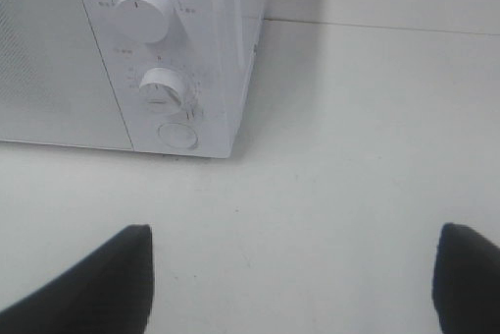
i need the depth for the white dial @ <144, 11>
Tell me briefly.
Maybe 32.5 centimetres.
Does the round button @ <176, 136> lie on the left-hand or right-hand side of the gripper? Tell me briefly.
Left.
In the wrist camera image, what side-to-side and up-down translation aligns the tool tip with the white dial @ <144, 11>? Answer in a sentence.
That's 9.5 centimetres left and 3.1 centimetres up.
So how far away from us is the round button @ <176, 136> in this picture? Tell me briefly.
Roughly 44.6 centimetres.
